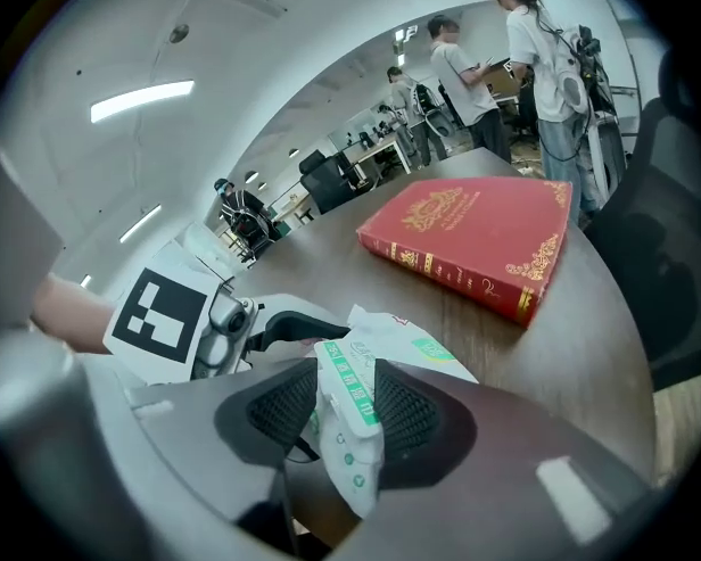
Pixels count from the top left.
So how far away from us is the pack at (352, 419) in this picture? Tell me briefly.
About 4 inches from the camera.
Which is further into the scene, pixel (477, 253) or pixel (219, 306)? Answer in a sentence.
That would be pixel (477, 253).
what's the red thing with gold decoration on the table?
a hardcover book
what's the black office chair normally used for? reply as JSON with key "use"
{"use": "sitting at a desk or table"}
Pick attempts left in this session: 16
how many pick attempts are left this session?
There are 16 pick attempts left.
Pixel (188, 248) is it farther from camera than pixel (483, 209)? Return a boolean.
true
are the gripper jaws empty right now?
No, they're holding a white and green packet.
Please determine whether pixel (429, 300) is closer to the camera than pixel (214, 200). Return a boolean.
true
